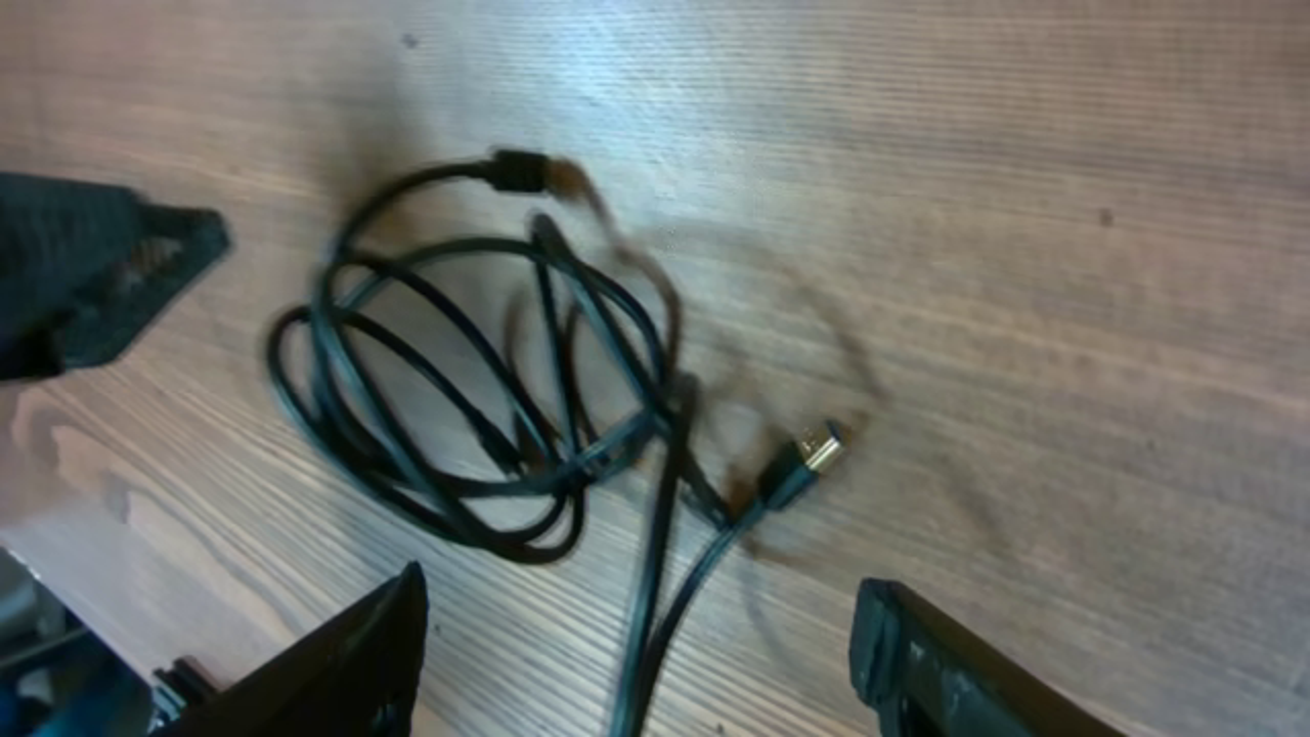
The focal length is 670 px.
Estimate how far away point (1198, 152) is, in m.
0.147
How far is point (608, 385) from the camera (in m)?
0.243
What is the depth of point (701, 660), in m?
0.243
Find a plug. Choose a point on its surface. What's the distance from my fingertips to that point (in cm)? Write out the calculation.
Where the fingertips would meet: at (647, 610), depth: about 9.5 cm
Plug: at (811, 451), depth: about 20.6 cm
Forward = object depth - fingertip depth = 20.6 - 9.5 = 11.1 cm
Right of the fingertips: about 5.1 cm
Down from the fingertips: about -0.9 cm
Distance = sqrt(forward^2 + right^2 + down^2) = sqrt(11.1^2 + 5.1^2 + (-0.9)^2) = 12.2 cm
